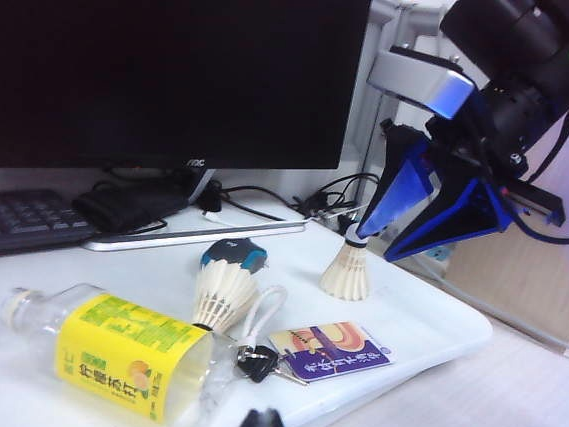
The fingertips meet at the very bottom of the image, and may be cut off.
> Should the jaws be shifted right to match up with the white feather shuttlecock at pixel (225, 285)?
nope
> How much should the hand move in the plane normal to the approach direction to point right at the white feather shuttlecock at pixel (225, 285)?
6.7 cm left / 14.4 cm down
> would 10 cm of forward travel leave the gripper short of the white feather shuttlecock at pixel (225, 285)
yep
